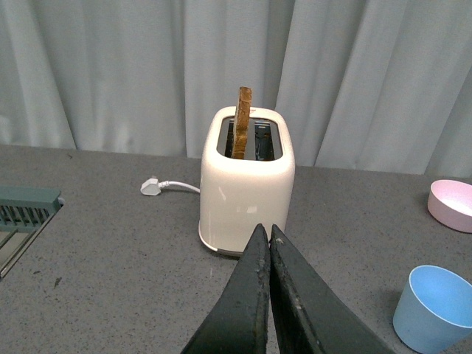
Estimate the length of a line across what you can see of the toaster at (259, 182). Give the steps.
True size ≈ 12.1 cm
Edge pixels: (201, 179), (292, 184)
Apparent size = √((292 - 201)² + (184 - 179)²) = 91 px
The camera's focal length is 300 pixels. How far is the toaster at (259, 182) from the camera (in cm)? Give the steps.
Depth = focal length × true size / apparent size = 300 × 12.1 / 91 = 39.9 cm
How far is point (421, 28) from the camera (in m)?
0.526
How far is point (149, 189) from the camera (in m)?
0.569
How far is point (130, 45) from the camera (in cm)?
57.2
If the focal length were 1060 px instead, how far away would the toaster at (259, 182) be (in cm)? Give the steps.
Depth = focal length × true size / apparent size = 1060 × 12.1 / 91 = 140.9 cm
